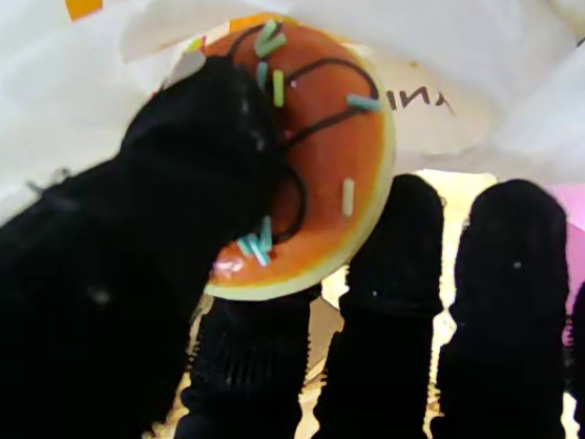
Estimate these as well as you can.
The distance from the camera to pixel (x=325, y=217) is ten centimetres.
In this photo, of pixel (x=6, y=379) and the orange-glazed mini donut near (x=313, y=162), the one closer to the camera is pixel (x=6, y=379).
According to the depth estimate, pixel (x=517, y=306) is ten centimetres from the camera.
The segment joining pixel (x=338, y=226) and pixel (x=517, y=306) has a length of four centimetres.
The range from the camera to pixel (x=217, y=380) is twelve centimetres.
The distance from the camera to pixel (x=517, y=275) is ten centimetres.
